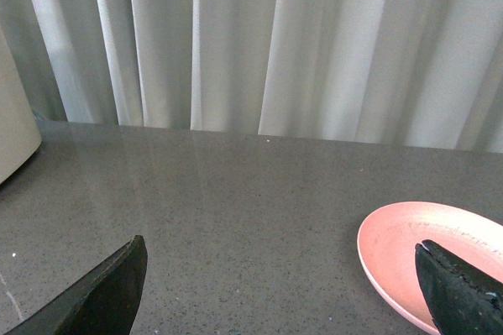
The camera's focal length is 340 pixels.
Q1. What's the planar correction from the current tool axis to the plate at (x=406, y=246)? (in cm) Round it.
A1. Right by 20 cm, then down by 23 cm

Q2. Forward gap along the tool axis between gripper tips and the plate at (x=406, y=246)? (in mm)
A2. Approx. 259 mm

